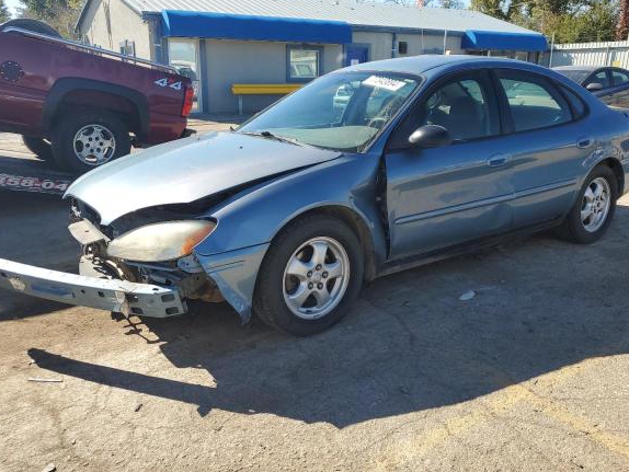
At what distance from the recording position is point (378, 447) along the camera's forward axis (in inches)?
105

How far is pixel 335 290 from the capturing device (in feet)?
12.4

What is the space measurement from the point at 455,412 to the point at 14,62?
6.08m

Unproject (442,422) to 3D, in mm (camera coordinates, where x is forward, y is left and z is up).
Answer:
(2859, -613, -895)

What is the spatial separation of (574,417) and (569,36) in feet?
134

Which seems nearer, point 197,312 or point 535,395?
point 535,395

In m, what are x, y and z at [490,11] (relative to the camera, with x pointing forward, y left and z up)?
(45.47, -13.41, 17.13)

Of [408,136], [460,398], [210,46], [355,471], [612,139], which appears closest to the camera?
[355,471]

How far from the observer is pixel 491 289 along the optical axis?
4464mm

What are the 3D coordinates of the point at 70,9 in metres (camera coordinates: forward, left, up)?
(45.86, 18.98, 17.66)

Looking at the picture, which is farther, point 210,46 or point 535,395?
point 210,46

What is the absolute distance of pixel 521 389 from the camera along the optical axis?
3151mm

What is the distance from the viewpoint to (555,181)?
4905 millimetres

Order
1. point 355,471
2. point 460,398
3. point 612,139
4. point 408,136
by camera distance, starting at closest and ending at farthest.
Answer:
point 355,471
point 460,398
point 408,136
point 612,139

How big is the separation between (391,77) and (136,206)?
215cm

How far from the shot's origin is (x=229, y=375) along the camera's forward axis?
3.24 m

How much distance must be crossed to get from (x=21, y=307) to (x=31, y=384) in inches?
46.5

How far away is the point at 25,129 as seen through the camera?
6.90 m

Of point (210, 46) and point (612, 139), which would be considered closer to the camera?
point (612, 139)

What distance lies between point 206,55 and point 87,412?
59.2ft

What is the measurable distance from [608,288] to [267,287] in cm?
275

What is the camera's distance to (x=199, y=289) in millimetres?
3296

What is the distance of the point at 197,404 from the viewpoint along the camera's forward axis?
117 inches
